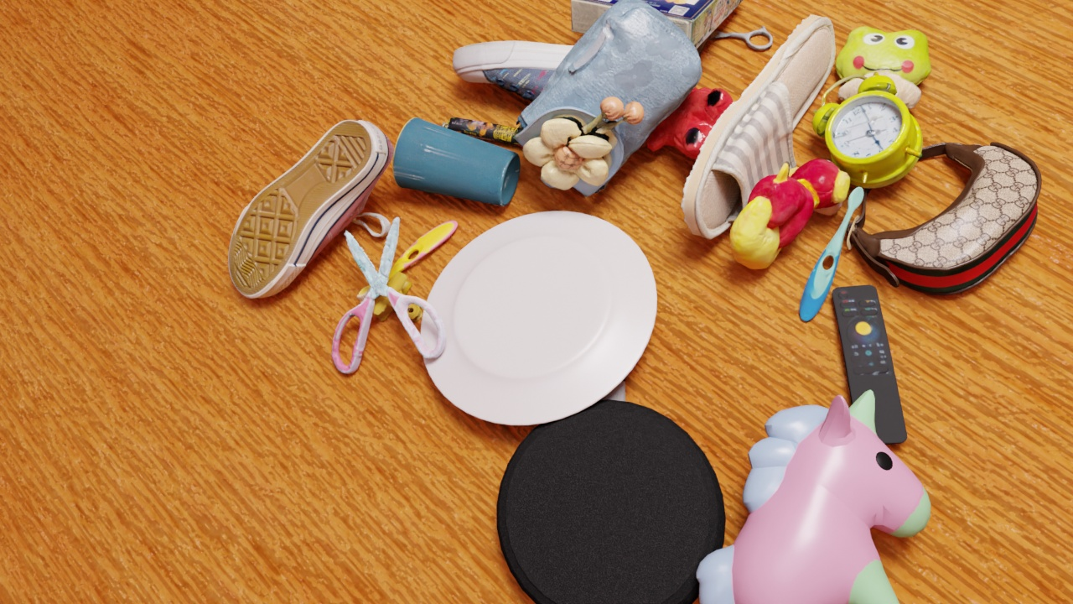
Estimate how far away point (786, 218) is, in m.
0.69
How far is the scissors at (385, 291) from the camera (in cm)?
77.7
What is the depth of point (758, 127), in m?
0.73
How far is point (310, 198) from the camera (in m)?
0.79
